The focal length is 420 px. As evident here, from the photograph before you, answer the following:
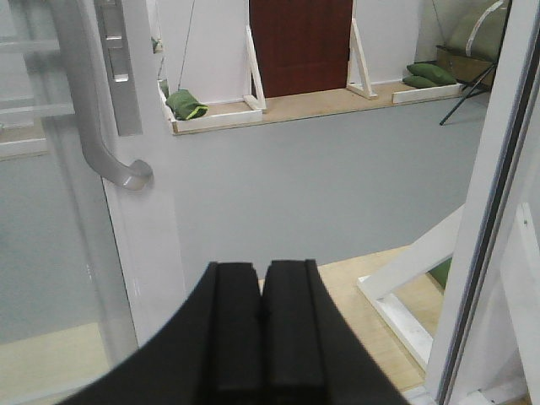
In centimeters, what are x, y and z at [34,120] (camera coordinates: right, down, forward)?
(-24.3, -6.8, 45.0)

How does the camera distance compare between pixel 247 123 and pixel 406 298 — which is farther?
pixel 247 123

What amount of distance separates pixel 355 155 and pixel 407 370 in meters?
1.44

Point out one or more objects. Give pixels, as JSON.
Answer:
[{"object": "dark red door", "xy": [300, 43]}]

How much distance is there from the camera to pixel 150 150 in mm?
487

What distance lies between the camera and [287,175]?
2.17 metres

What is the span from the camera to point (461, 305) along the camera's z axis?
34.74 inches

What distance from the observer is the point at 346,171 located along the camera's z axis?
7.253 ft

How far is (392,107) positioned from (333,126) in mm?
566

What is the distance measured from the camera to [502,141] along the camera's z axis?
0.71 meters

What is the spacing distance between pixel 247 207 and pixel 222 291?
5.942 feet

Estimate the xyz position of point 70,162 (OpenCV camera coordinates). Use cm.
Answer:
(-21.7, -2.4, 47.8)

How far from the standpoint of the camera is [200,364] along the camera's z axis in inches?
2.89

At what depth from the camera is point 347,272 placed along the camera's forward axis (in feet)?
4.78

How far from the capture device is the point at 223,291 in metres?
0.10

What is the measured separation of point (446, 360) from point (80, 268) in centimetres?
84.1

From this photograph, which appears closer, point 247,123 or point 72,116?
point 72,116

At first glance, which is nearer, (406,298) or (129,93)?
(129,93)
